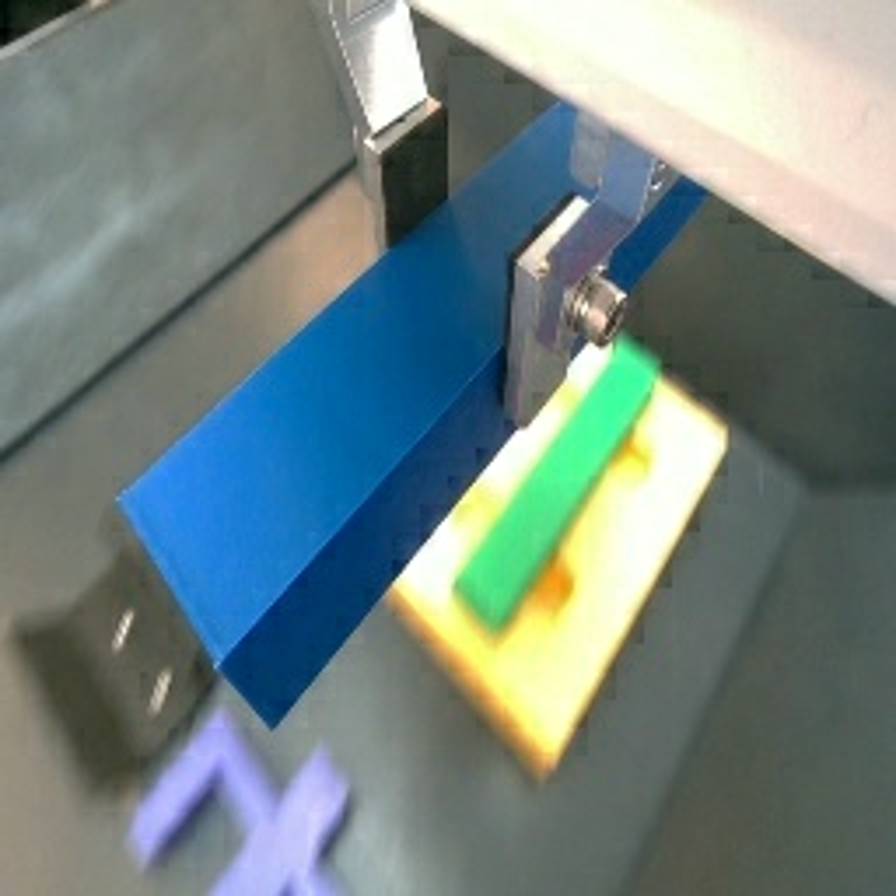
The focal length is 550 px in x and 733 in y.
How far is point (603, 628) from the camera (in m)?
0.355
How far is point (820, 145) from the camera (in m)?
0.054
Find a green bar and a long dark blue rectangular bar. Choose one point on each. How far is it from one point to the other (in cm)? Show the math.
Green bar: at (509, 561), depth ≈ 34.8 cm
Long dark blue rectangular bar: at (274, 523), depth ≈ 10.3 cm
Offset in the image plane ≈ 8.8 cm
Depth offset = 34.8 - 10.3 = 24.5 cm
Straight-line distance = √(offset in the image plane² + depth offset²) = √(8.8² + 24.5²) = 26.0 cm
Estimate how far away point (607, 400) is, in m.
0.399
